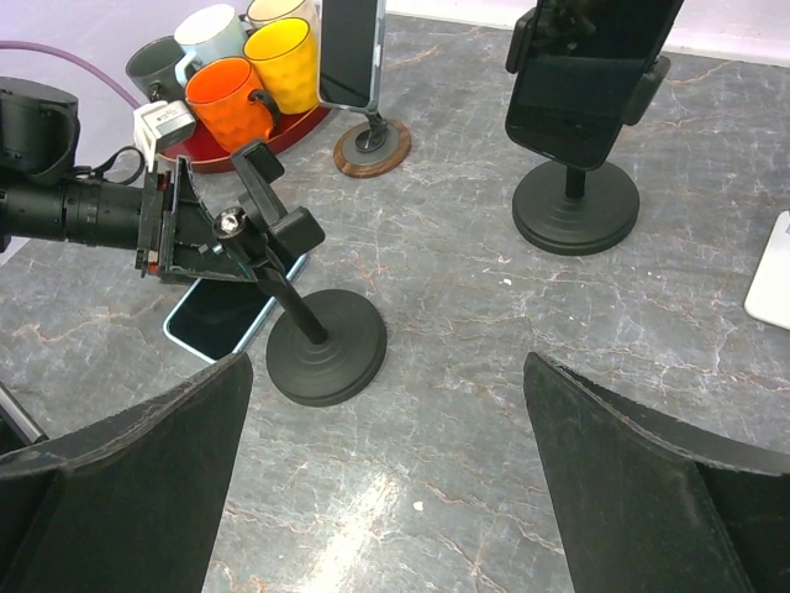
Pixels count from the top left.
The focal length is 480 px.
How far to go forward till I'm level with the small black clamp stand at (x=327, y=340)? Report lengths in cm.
16.4 centimeters or so.
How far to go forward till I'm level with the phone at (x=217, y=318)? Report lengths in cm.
21.4 centimeters or so.
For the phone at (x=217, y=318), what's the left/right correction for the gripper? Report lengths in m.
Just about 0.169 meters left.
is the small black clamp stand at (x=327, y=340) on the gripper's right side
no
